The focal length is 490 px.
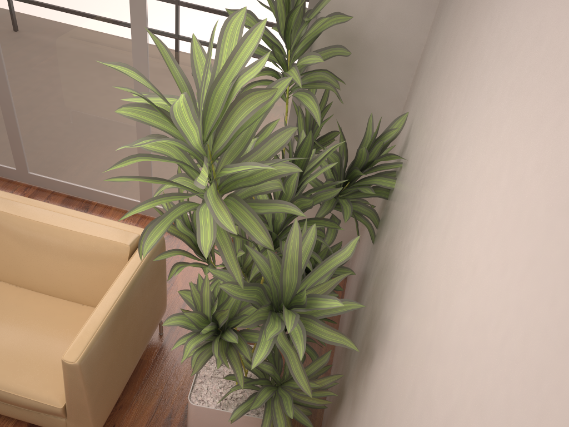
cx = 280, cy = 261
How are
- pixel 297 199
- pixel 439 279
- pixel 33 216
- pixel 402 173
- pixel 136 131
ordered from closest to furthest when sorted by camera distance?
pixel 439 279 → pixel 297 199 → pixel 402 173 → pixel 33 216 → pixel 136 131

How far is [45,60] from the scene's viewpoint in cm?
317

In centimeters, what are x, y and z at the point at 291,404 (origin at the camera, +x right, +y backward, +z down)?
(4, -206, 60)

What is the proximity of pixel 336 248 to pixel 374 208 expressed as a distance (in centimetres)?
48

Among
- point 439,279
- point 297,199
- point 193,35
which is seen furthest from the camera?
point 297,199

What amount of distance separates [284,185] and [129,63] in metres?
1.72

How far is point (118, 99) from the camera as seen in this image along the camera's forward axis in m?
3.24

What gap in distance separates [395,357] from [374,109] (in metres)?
1.96

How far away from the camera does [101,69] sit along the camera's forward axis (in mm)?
3122

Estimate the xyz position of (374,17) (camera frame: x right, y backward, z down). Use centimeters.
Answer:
(50, -259, -129)

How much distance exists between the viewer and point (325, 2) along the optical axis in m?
2.23

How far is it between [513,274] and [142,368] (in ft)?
8.19

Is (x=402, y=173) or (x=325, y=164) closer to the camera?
(x=402, y=173)

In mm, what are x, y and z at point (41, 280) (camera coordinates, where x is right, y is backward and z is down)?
(-1248, -2556, 101)

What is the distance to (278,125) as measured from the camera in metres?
3.11

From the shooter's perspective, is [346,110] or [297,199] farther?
[346,110]

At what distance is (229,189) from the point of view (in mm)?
1601

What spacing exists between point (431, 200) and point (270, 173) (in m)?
0.51

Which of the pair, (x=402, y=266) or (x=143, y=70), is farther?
(x=143, y=70)

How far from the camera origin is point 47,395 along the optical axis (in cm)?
221

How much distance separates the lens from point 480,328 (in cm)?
79

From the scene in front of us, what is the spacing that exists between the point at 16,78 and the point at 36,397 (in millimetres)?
2250

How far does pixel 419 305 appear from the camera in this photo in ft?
4.03
